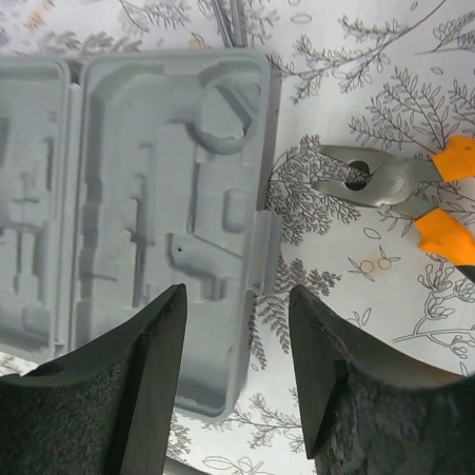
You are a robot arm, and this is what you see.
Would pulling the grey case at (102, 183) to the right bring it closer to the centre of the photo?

Yes

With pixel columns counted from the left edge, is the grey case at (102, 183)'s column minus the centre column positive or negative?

Negative

